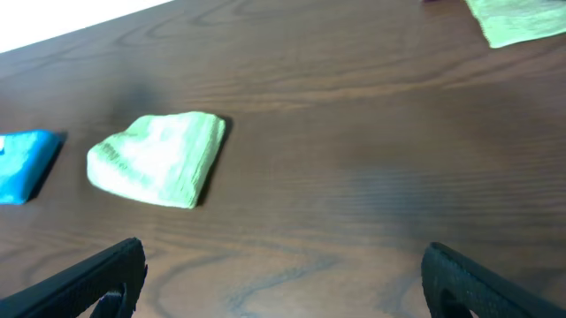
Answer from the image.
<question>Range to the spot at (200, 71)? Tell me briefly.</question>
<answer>46.2 centimeters, roughly.</answer>
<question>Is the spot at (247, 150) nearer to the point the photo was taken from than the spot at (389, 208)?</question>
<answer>No</answer>
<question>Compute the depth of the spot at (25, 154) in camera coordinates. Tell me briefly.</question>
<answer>45.2 centimeters.</answer>
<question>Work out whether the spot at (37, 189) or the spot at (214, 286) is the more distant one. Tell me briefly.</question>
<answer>The more distant is the spot at (37, 189).</answer>
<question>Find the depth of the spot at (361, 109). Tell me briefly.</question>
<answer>It's 32.7 centimeters away.</answer>
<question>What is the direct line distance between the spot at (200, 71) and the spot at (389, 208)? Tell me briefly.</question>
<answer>The distance is about 35.7 centimeters.</answer>
